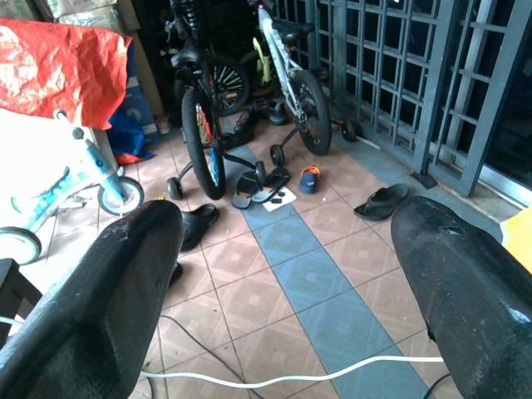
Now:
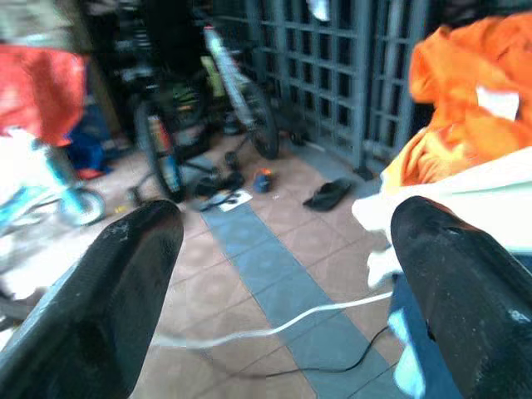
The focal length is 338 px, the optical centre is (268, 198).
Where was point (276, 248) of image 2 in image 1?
[322, 259]
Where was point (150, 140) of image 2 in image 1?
[193, 131]
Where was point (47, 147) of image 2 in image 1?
[89, 133]
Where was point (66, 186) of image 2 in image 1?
[107, 174]
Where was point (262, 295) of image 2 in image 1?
[306, 314]
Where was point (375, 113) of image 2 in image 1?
[446, 112]
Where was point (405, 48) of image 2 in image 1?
[500, 38]
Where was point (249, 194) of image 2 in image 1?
[294, 194]
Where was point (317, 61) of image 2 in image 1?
[381, 48]
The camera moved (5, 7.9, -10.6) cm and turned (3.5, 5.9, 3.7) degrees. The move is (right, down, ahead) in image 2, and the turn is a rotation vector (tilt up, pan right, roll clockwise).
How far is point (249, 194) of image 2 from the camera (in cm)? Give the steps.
In image 1: (294, 194)
Lens distortion: small
Corrected for the turn = (294, 194) rotated by (-3.5, -5.9, -3.7) degrees = (260, 214)
Disparity in y = 214 − 194 = 20 px
Pixels from centre = 214 − 198 = 16 px
Depth = (focal length × move down − pixels from centre × move ahead) / disparity = (338 × 7.9 − 16 × (-10.6)) / 20 = (2670.2 − (-169.6)) / 20 = 2839.8 / 20 = 142.0 cm
